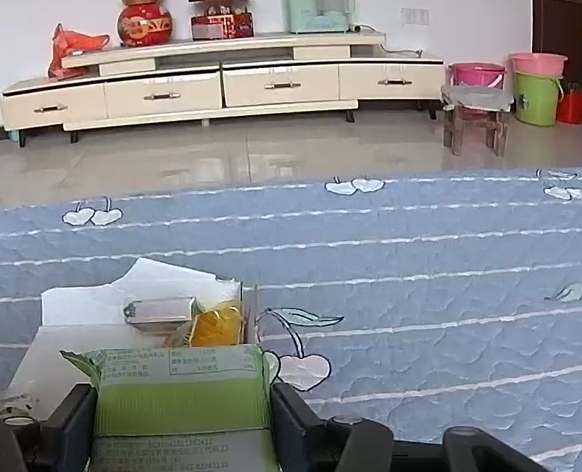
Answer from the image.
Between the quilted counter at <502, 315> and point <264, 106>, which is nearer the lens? quilted counter at <502, 315>
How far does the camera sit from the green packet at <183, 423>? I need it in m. 0.11
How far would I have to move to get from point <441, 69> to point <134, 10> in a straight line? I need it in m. 1.59
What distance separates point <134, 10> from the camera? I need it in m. 2.47
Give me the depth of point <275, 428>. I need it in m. 0.11
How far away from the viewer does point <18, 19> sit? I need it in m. 2.48
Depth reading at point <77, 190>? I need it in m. 2.02
